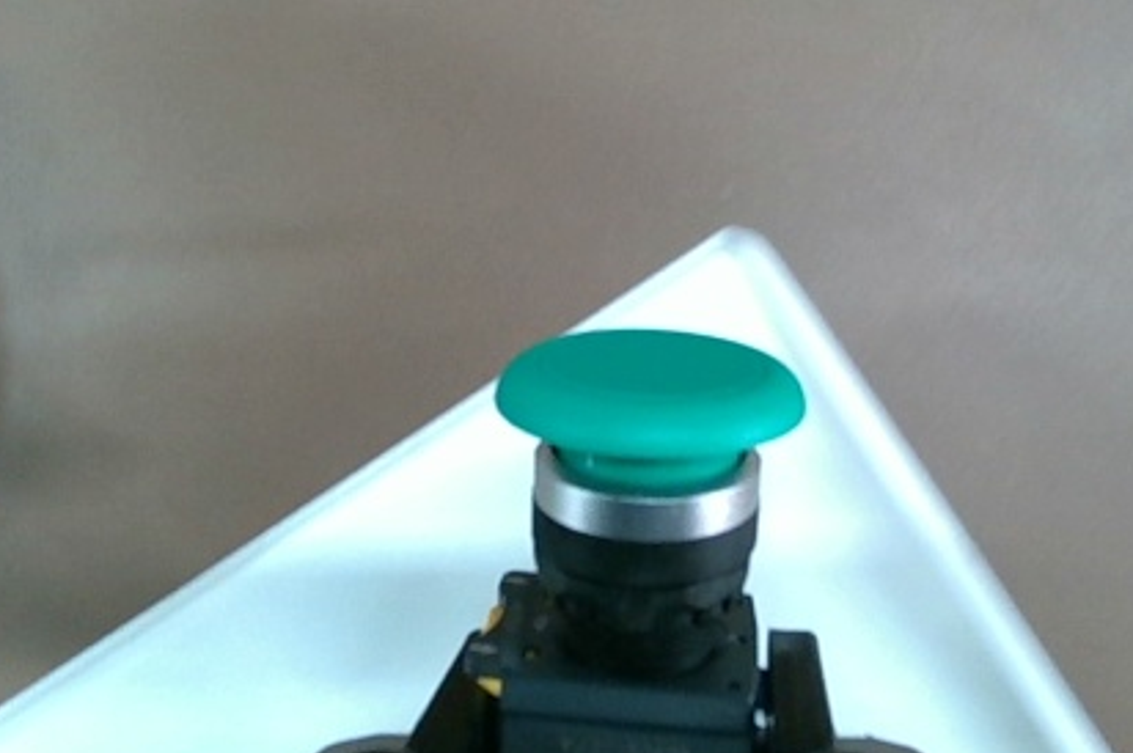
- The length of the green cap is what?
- Roughly 3.8 cm
